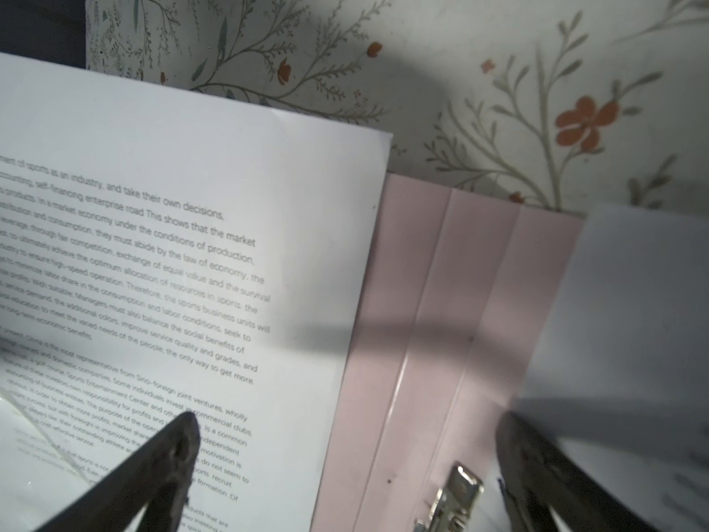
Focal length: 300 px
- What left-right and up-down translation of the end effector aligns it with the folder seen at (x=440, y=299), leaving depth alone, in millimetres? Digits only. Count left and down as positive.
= [-32, -31]
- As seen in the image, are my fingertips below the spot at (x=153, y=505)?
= no
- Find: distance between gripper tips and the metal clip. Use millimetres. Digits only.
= 48
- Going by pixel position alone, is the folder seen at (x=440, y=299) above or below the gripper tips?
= above
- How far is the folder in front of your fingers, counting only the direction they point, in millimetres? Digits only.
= 22
